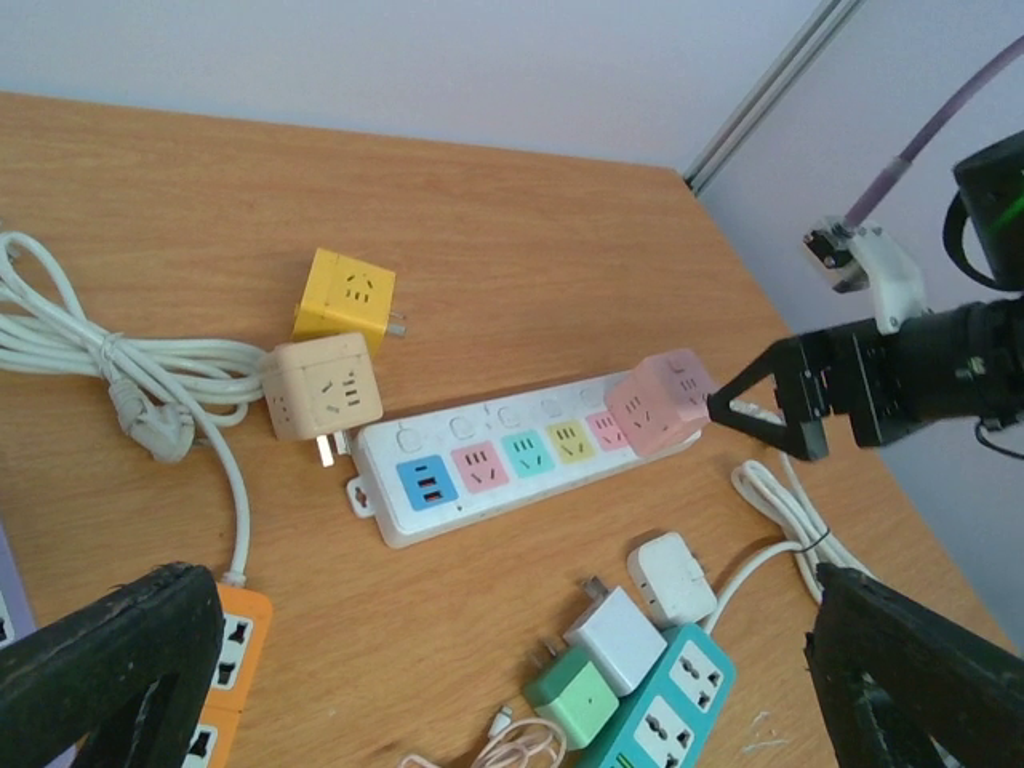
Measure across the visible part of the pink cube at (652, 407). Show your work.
Actual span ≈ 8.1 cm
Opposite edges: (620, 428), (707, 374)
Span in the image = sqrt((707 - 620)^2 + (428 - 374)^2) = 102 px
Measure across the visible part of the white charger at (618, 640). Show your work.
Actual span ≈ 5.4 cm
Opposite edges: (587, 608), (648, 671)
Span in the image = sqrt((648 - 587)^2 + (671 - 608)^2) = 88 px
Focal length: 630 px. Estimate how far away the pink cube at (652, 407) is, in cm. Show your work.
Distance = focal length * actual span / span in the image = 630 * 8.1 / 102 = 50.0 cm
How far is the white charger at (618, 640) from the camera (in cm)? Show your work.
Distance = focal length * actual span / span in the image = 630 * 5.4 / 88 = 38.7 cm
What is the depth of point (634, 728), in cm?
37.2
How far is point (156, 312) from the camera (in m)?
0.424
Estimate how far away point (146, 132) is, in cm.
50.9
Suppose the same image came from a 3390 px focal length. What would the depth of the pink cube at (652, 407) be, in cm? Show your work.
Distance = focal length * actual span / span in the image = 3390 * 8.1 / 102 = 269.2 cm
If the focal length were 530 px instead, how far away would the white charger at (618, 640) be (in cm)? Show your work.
Distance = focal length * actual span / span in the image = 530 * 5.4 / 88 = 32.5 cm
